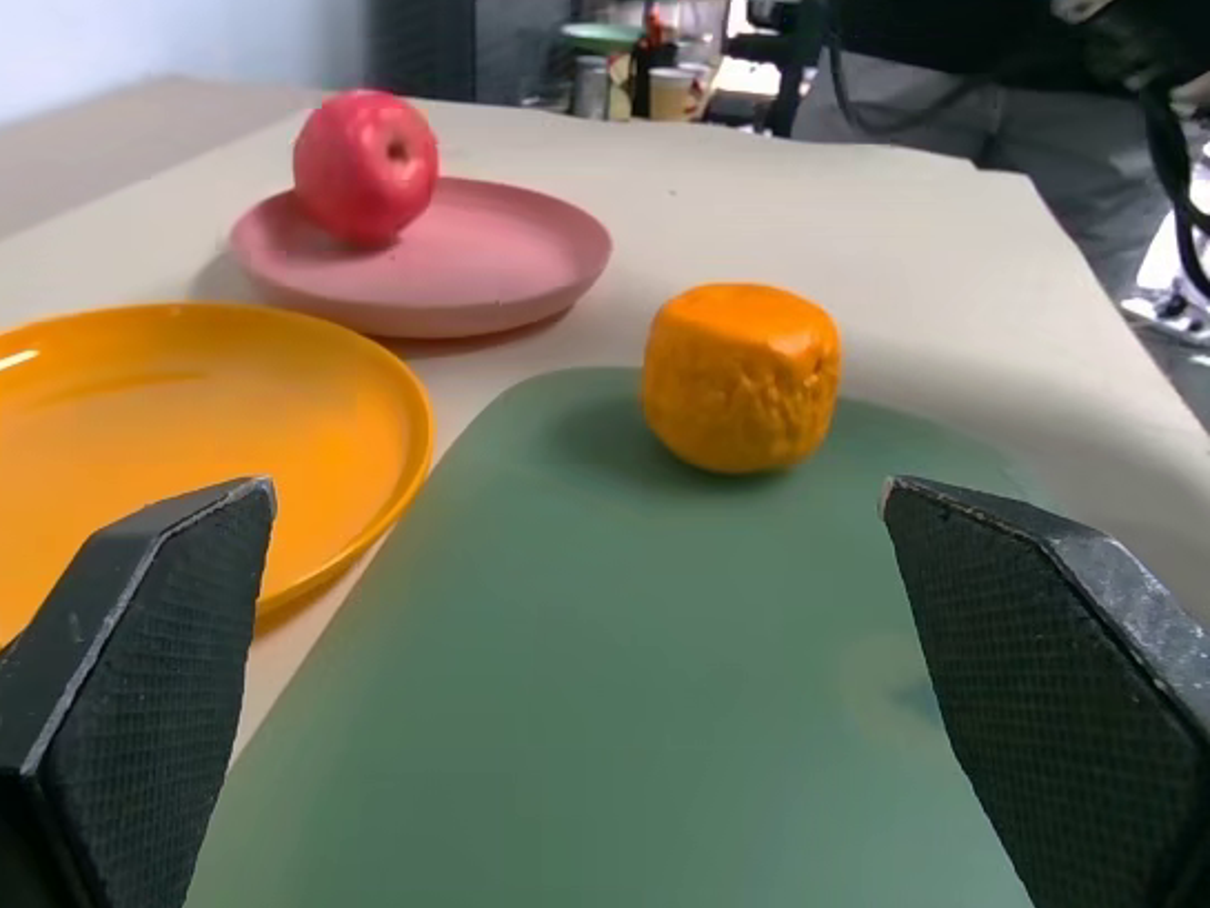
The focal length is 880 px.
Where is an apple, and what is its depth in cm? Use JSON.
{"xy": [367, 160], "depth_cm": 43.1}
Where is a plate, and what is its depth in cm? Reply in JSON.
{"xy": [456, 274], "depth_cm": 45.1}
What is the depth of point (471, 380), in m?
0.364
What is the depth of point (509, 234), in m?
0.499
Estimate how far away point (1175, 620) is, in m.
0.066
